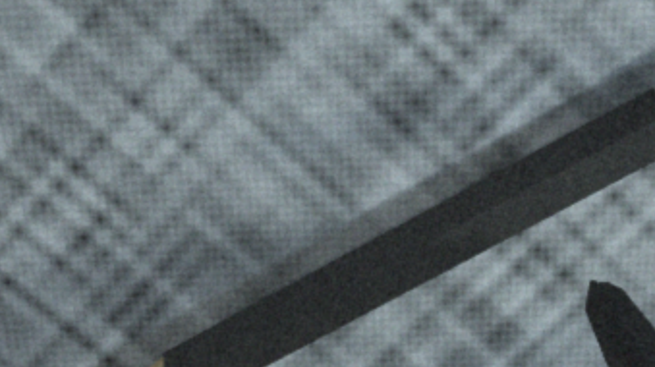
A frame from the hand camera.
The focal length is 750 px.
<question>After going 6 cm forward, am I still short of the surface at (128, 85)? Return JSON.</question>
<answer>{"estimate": false}</answer>
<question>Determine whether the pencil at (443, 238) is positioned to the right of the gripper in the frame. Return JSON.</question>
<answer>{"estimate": true}</answer>
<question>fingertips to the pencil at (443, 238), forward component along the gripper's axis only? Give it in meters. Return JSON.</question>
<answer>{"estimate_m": 0.013}</answer>
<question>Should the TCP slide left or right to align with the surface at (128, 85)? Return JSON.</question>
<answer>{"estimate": "left"}</answer>
